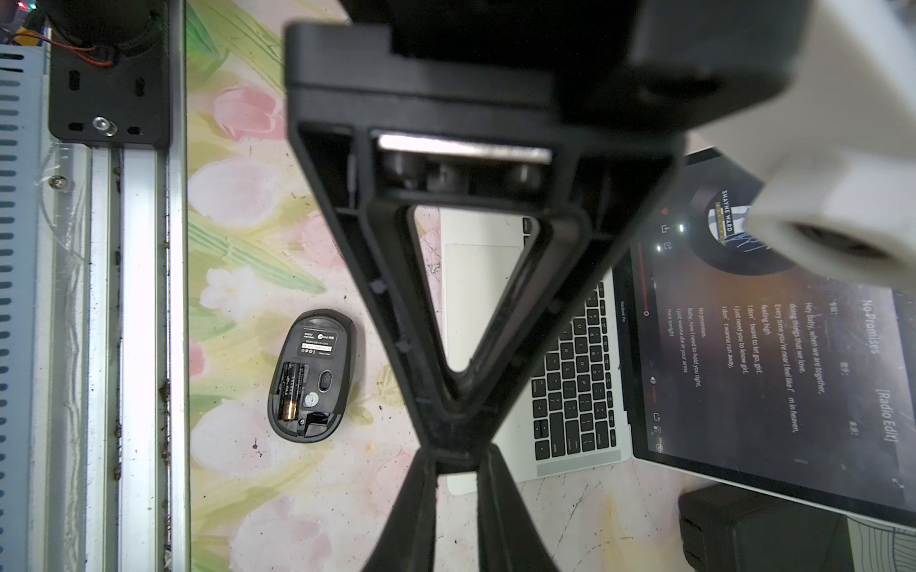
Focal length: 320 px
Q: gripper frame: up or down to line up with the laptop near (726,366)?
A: down
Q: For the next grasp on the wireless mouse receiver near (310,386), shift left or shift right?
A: left
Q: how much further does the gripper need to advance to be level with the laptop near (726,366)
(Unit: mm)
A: 177 millimetres
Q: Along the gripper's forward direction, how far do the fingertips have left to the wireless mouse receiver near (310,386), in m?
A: 0.128 metres
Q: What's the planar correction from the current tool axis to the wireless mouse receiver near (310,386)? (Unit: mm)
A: 115 millimetres left and 96 millimetres down
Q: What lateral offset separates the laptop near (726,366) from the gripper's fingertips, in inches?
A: 10.1 inches right
